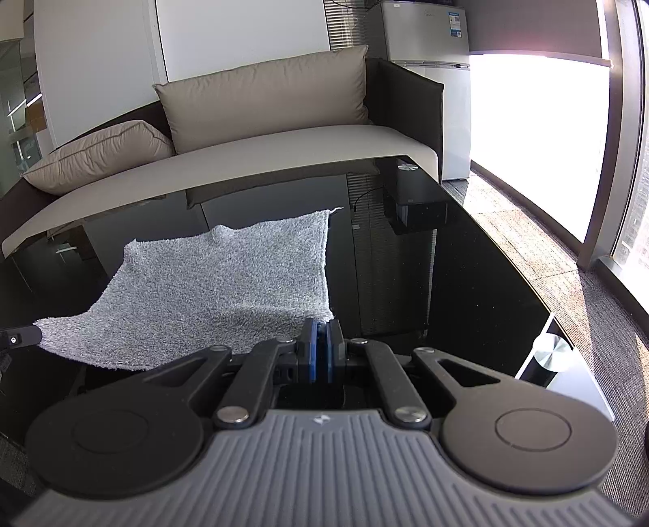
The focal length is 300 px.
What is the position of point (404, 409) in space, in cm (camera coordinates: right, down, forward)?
(1.7, 3.3, 5.7)

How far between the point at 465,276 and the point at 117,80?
77.13 inches

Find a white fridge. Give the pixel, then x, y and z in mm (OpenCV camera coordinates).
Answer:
(429,61), at (543, -993, 1226)

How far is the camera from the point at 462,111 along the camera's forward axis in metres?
1.389

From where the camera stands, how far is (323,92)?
1.145 metres

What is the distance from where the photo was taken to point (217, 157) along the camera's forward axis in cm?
98.6

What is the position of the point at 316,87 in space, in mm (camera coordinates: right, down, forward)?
(-24, -714, 1130)

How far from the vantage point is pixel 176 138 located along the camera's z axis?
49.05 inches

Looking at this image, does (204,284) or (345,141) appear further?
(345,141)

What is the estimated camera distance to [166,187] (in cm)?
79.1

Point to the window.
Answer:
(539, 142)

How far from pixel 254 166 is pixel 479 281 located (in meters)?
0.693

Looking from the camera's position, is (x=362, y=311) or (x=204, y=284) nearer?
(x=362, y=311)

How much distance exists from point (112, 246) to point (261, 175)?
1.085ft

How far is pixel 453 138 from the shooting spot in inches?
57.80

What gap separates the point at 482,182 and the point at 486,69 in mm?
673

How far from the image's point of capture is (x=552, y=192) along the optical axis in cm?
102.9

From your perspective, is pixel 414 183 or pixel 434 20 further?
pixel 434 20

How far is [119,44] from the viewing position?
3.654 ft
